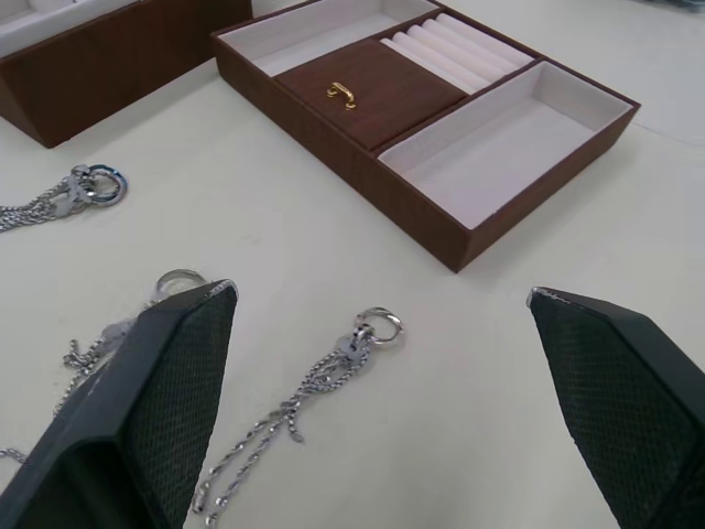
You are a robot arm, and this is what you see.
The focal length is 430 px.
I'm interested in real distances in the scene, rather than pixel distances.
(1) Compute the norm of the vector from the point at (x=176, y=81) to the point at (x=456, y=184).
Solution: 19.5cm
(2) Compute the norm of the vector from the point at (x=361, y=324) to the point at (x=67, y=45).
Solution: 21.0cm
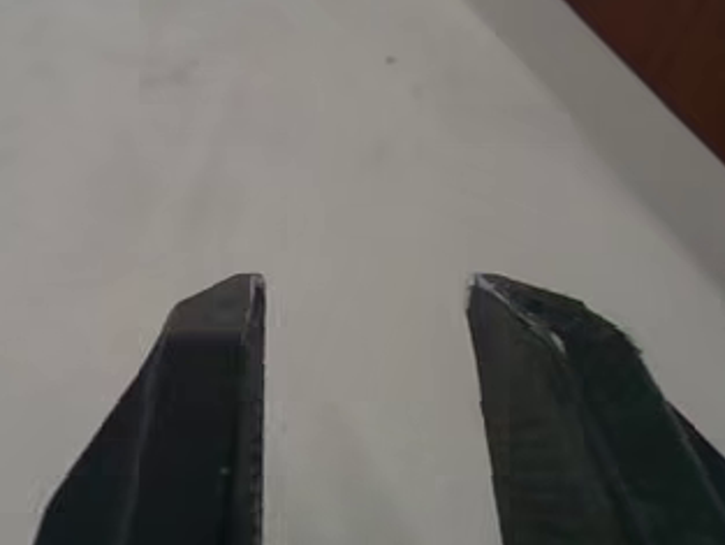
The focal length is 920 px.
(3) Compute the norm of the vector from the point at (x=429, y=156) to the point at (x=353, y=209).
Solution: 2.1cm
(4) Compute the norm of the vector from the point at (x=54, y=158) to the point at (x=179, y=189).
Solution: 2.9cm
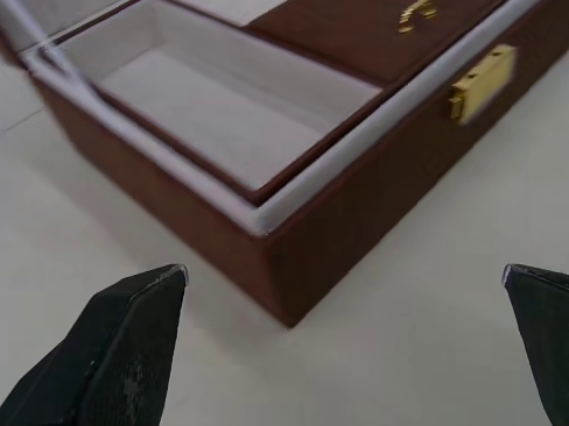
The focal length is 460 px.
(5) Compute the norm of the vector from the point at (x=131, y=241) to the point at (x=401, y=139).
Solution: 12.6cm
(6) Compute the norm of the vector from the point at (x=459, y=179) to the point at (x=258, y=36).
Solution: 10.7cm
